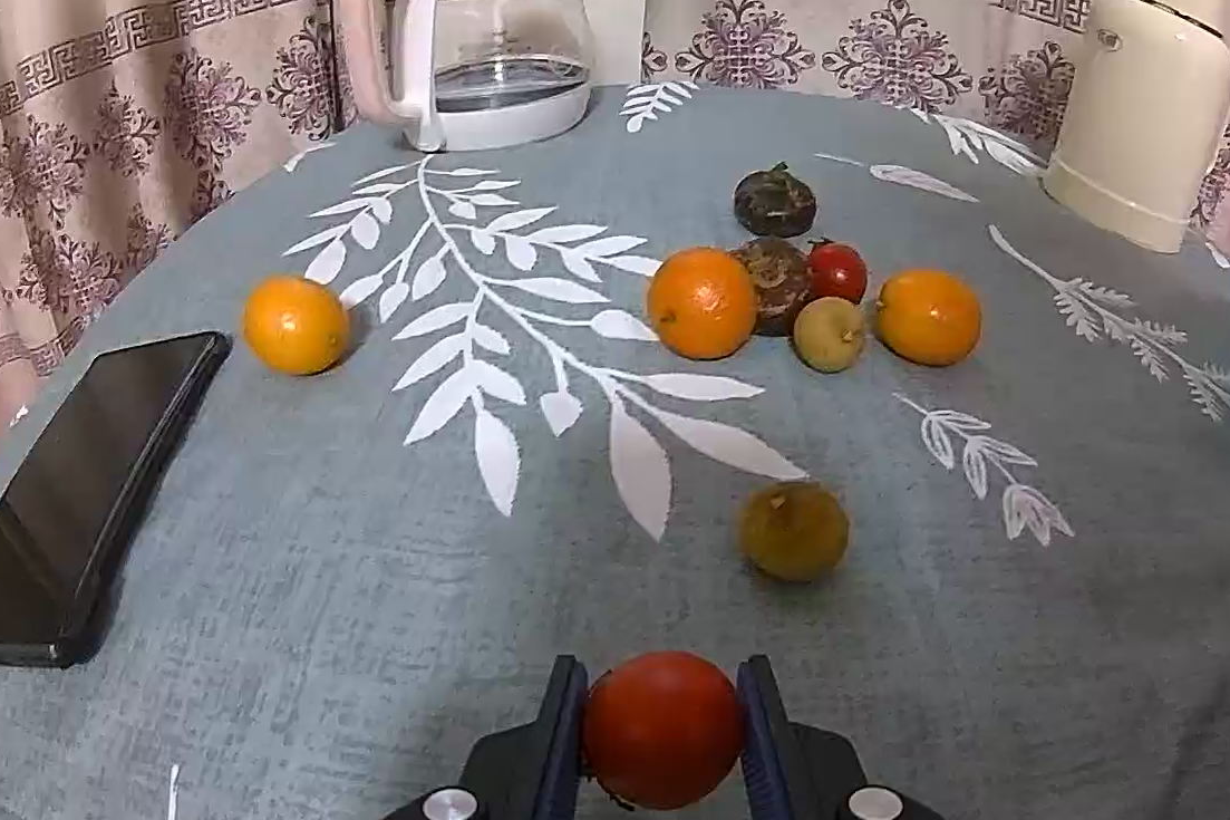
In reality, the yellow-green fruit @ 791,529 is 2.9 cm wide.
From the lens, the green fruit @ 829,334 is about 23.1 cm away.
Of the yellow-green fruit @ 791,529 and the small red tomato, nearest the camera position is the yellow-green fruit.
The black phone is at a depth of 16.9 cm.
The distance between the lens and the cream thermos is 31.7 cm.
